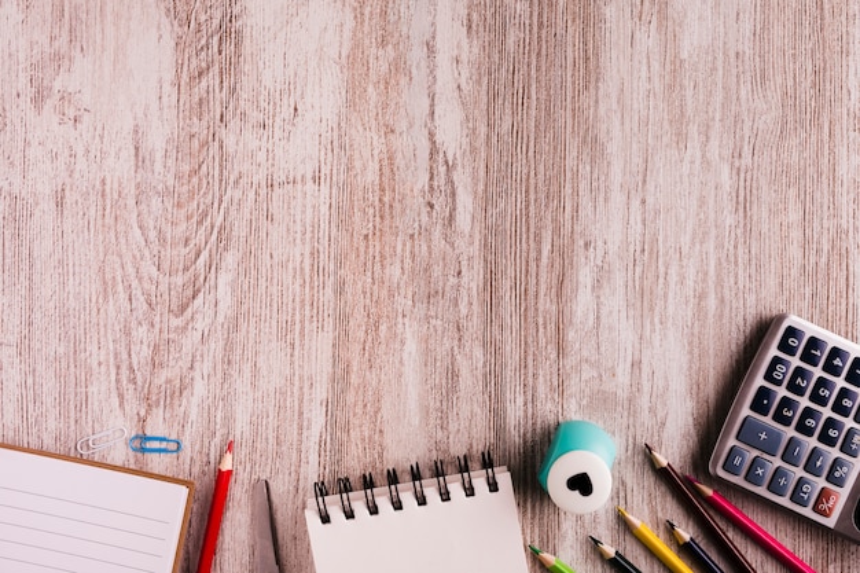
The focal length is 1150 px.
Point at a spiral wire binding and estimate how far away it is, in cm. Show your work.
Position in the image: (396, 482)
Endpoints: (316, 502), (495, 470)
Apparent span = √((495 − 316)² + (502 − 470)²) = 182 px
True span ≈ 9.6 cm
Distance = focal length × true span ÷ apparent span = 1150 × 9.6 ÷ 182 = 60.7 cm
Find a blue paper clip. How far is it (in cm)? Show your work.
Position in the image: (154, 444)
Endpoints: (128, 443), (182, 447)
Apparent span = √((182 − 128)² + (447 − 443)²) = 54 px
True span ≈ 2.8 cm
Distance = focal length × true span ÷ apparent span = 1150 × 2.8 ÷ 54 = 59.6 cm
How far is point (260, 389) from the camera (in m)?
0.612
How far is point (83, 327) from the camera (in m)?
0.609
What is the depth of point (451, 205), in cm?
62.1
